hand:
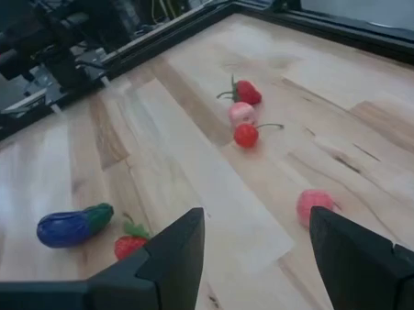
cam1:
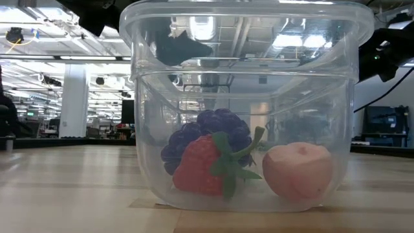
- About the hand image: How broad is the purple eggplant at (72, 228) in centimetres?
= 3.1
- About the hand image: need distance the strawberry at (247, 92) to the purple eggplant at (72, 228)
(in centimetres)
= 23.6
